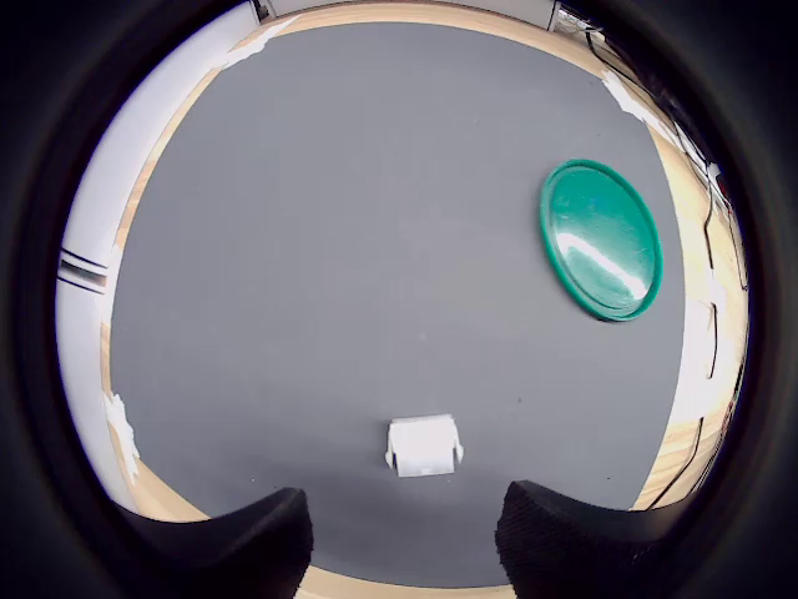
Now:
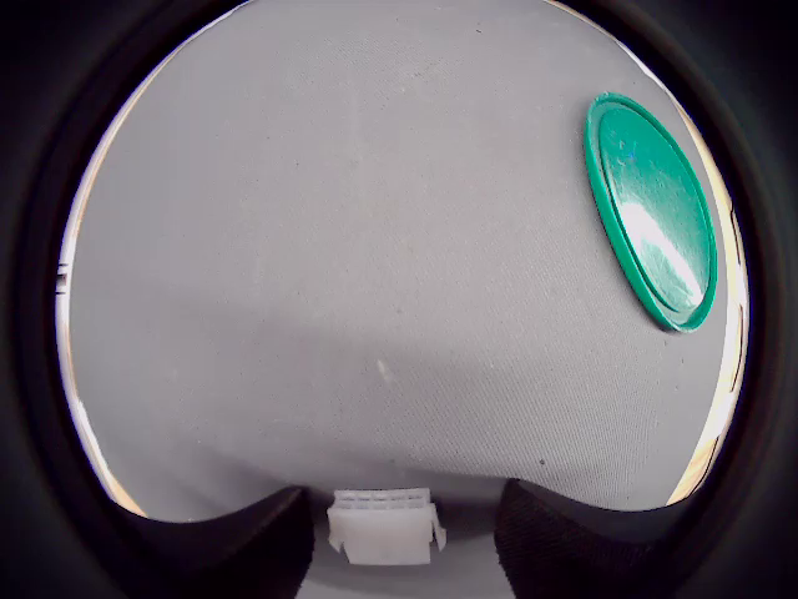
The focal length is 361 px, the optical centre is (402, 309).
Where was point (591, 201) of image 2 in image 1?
[541, 245]
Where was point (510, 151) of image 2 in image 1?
[492, 220]
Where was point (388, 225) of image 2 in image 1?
[427, 265]
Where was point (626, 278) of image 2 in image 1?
[565, 290]
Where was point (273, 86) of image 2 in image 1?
[347, 166]
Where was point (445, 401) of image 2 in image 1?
[458, 358]
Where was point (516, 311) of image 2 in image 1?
[495, 309]
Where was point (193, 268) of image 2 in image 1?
[303, 284]
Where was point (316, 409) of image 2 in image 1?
[386, 365]
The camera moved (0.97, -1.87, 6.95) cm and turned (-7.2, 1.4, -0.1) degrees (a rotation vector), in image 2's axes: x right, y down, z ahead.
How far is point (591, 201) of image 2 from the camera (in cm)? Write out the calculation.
In image 1: (541, 245)
Lens distortion: too large to triangulate
Estimated depth ≈ 7.5 cm
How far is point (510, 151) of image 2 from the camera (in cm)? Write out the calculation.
In image 1: (492, 220)
Lens distortion: too large to triangulate
Estimated depth ≈ 7.5 cm
